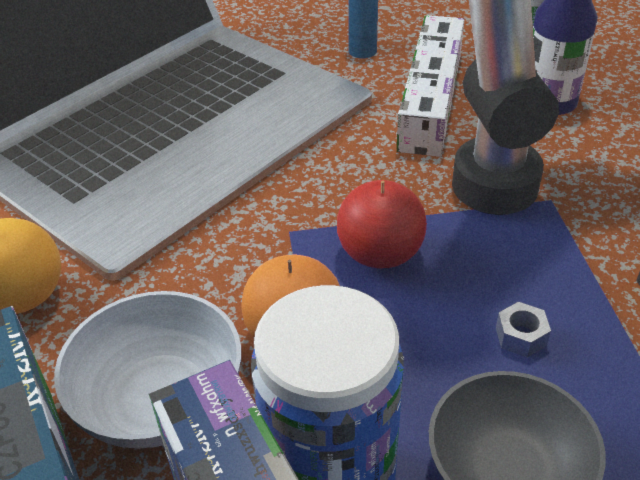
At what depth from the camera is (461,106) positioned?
0.772 metres

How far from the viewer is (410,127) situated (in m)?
0.699

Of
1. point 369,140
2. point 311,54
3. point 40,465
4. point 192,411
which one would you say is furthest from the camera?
point 311,54

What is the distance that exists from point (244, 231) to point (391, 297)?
140 mm

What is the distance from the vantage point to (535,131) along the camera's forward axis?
0.600 m

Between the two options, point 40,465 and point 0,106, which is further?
point 0,106

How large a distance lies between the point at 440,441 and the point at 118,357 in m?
0.227

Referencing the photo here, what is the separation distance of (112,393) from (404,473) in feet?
0.659

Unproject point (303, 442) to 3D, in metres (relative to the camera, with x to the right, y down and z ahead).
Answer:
(-0.008, 0.099, 0.384)

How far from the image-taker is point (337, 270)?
0.609m

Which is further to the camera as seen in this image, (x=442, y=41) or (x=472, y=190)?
(x=442, y=41)

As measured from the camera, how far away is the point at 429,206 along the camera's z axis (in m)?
0.665

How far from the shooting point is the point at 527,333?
0.537 metres

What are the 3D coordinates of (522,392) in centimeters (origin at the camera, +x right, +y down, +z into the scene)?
(12.8, 9.7, 49.7)

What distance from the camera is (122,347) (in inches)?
21.47

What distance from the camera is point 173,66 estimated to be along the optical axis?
81.7 centimetres

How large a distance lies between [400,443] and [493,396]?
6.6cm
